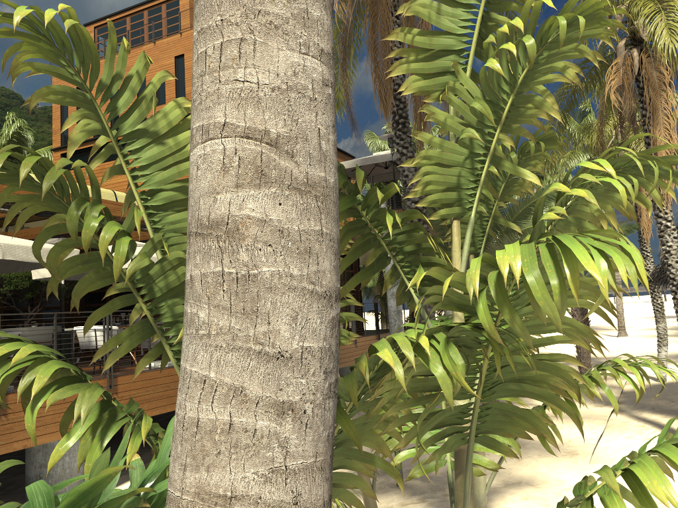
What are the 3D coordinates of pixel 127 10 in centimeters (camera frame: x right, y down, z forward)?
(-1183, -1302, 3283)

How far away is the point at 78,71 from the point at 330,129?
174 centimetres

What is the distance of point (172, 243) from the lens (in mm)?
2924

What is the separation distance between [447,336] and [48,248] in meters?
7.13

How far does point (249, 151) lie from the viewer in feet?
4.59

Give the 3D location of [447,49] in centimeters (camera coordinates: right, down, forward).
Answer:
(63, -111, 338)

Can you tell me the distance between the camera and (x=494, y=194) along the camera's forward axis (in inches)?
144

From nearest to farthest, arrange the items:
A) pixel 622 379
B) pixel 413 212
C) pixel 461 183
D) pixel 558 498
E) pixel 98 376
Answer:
pixel 413 212 < pixel 461 183 < pixel 558 498 < pixel 98 376 < pixel 622 379

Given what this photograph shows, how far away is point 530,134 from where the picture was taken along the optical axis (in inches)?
142

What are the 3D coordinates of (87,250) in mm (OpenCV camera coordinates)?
(-1042, 31, 2429)

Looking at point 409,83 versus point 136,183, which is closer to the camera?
point 136,183

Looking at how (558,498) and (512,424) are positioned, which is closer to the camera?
(512,424)

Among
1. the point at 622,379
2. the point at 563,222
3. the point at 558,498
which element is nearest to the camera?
the point at 563,222

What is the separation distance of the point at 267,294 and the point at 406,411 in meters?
1.82

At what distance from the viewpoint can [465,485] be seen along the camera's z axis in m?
2.93

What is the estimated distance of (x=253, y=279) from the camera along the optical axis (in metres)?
1.35

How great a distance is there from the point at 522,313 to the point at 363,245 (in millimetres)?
1103

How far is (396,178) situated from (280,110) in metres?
17.9

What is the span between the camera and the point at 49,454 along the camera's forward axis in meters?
8.53

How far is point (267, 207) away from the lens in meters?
1.38

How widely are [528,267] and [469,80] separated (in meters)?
1.67

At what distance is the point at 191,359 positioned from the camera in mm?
1397

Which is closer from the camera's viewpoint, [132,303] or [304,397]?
[304,397]
